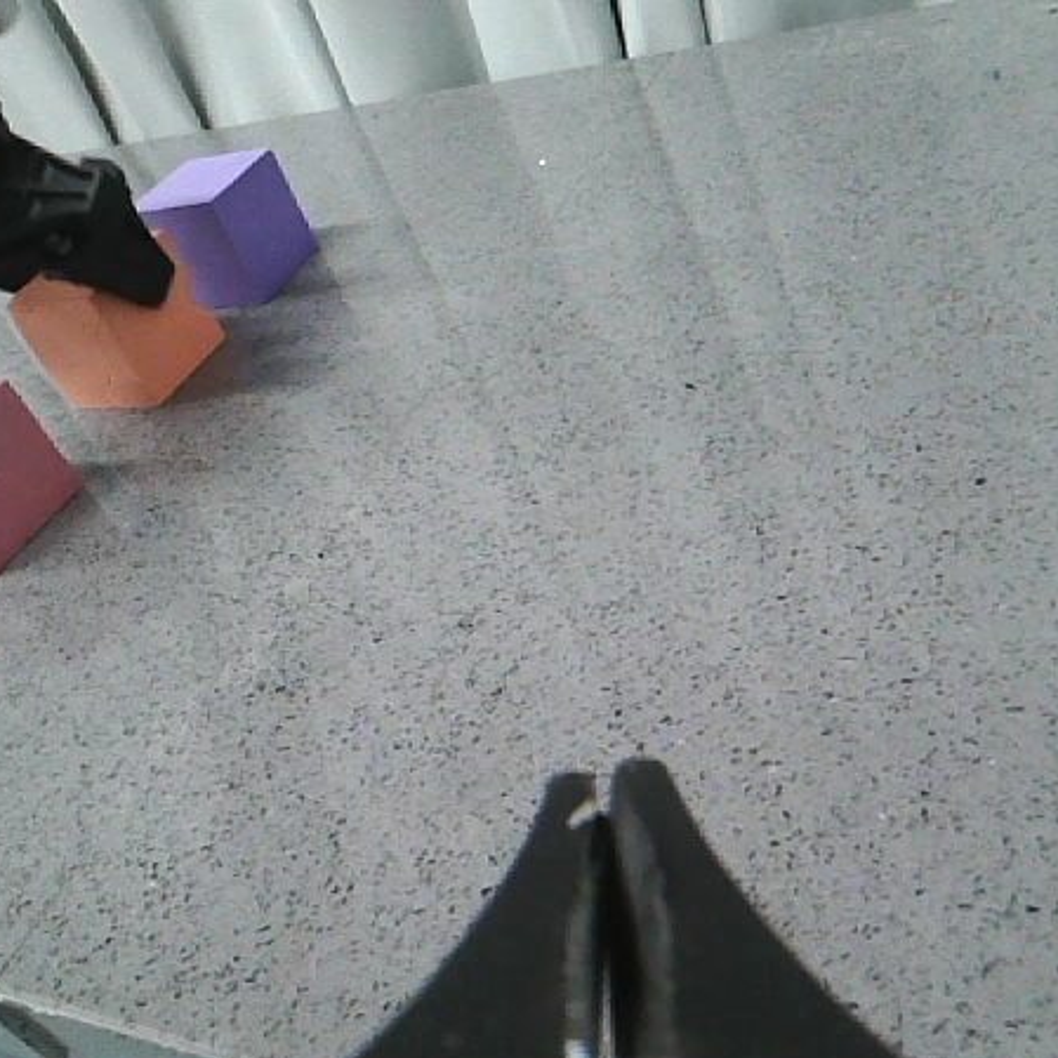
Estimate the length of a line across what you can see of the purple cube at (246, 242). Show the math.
True span ~ 8.2 cm
Edges: (192, 161), (278, 291)
Span in pixels = sqrt((278 - 192)**2 + (291 - 161)**2) = 156 px
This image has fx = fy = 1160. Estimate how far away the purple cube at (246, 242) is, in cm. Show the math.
Distance = focal length * true span / span in pixels = 1160 * 8.2 / 156 = 61.0 cm
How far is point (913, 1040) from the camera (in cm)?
23.9
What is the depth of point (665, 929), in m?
0.082
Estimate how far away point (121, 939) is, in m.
0.320
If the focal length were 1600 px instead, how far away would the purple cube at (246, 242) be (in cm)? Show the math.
Distance = focal length * true span / span in pixels = 1600 * 8.2 / 156 = 84.1 cm
